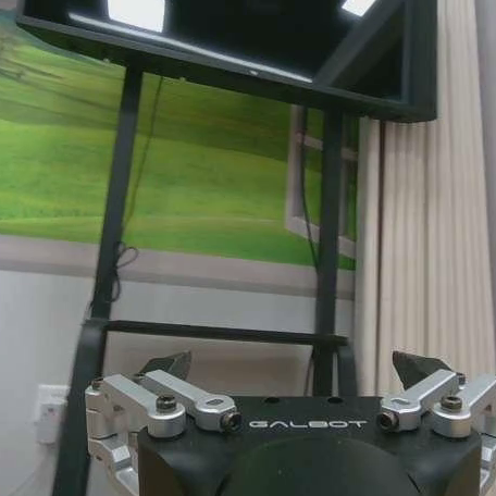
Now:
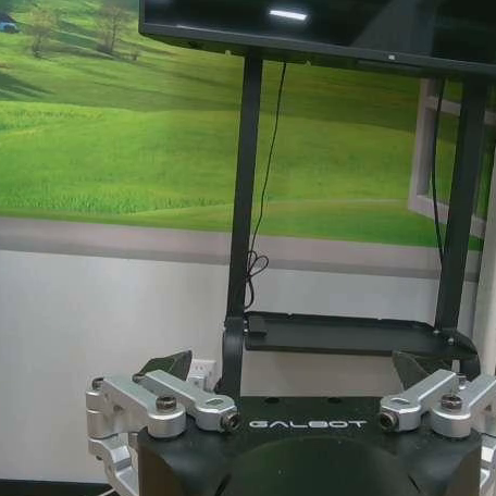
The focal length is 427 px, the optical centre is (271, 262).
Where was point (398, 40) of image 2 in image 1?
[262, 58]
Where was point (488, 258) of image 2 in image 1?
[360, 273]
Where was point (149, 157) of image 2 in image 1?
[23, 166]
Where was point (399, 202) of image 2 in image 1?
[276, 223]
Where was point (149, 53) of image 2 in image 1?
[34, 74]
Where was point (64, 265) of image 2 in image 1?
out of view
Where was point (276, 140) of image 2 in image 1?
[157, 160]
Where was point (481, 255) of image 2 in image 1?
[354, 273]
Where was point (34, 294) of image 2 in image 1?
out of view
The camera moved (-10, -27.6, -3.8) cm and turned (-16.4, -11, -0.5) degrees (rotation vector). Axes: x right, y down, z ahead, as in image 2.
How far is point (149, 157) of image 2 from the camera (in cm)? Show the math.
Match in image 1: (23, 166)
Lens distortion: small
With the camera's turn undone = (23, 166) rotated by (16.4, 11, 0.5) degrees = (104, 39)
Parallax in y = 39 - 157 = -118 px
Pixels from centre = 39 - 262 = -223 px
Depth = (focal length · move down - pixels from centre · move ahead) / parallax = (427 · (-27.6) - (-223) · (-3.8)) / (-118) = (-11785.2 - 847.4) / (-118) = -12632.6 / (-118) = 107.1 cm
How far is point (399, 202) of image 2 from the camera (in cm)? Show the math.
Match in image 1: (276, 223)
Lens distortion: small
With the camera's turn undone = (276, 223) rotated by (16.4, 11, 0.5) degrees = (364, 90)
Parallax in y = 90 - 202 = -112 px
Pixels from centre = 90 - 262 = -172 px
Depth = (focal length · move down - pixels from centre · move ahead) / parallax = (427 · (-27.6) - (-172) · (-3.8)) / (-112) = (-11785.2 - 653.6) / (-112) = -12438.8 / (-112) = 111.1 cm
